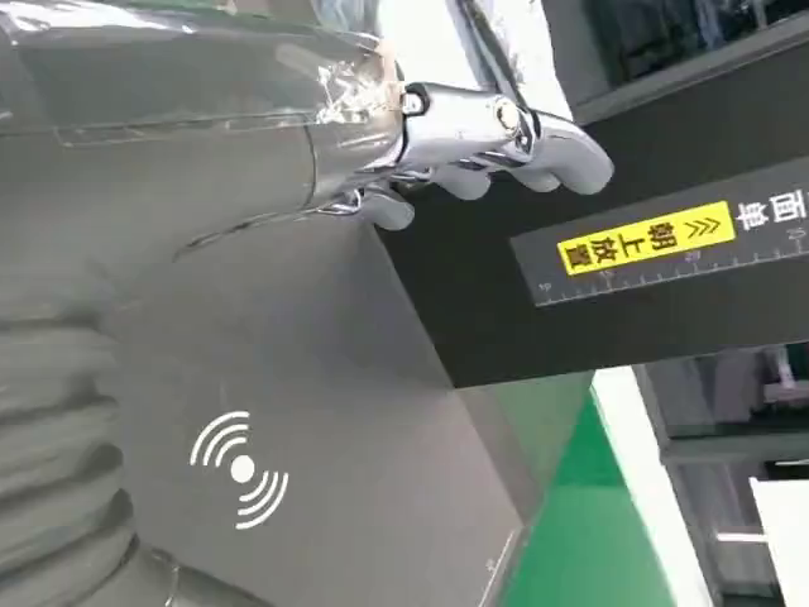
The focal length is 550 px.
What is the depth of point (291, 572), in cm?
25.6
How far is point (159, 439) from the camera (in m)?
0.218
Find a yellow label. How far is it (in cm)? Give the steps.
Location: (644, 237)
Edge pixels: (562, 261), (732, 219)
Size in the image = √((732 − 562)² + (261 − 219)²) = 175 px
Real size ≈ 8.8 cm
Distance = focal length × real size / size in the image = 550 × 8.8 / 175 = 27.7 cm
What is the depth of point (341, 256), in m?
0.324
